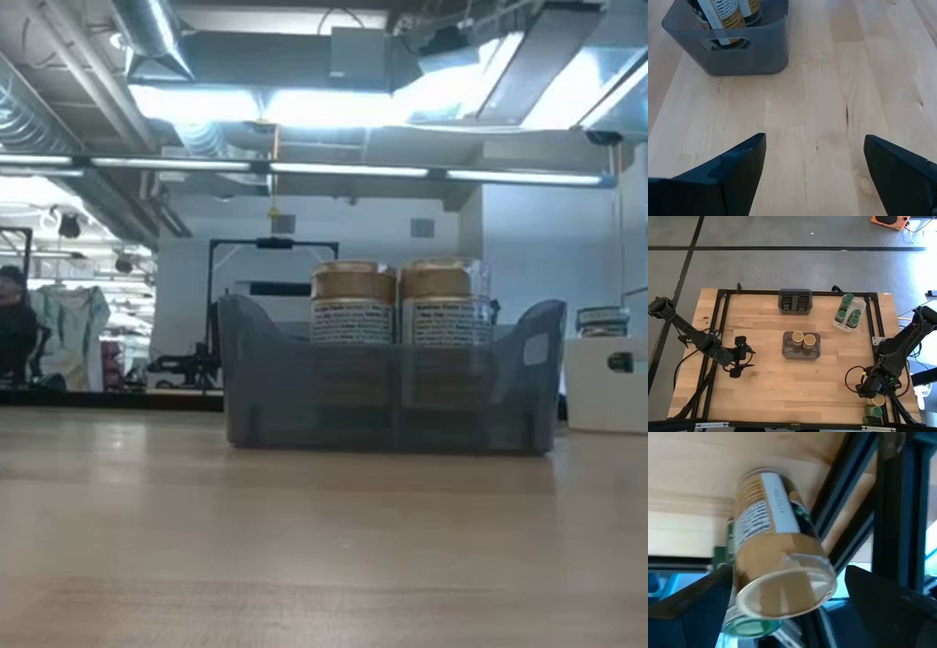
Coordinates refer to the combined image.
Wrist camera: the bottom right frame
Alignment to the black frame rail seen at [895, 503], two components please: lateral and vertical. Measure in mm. 59 millimetres right, 35 millimetres up.
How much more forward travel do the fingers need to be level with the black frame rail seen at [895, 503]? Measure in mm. 16 millimetres.
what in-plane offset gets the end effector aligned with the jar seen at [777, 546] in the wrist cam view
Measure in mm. 8 millimetres left, 14 millimetres up.
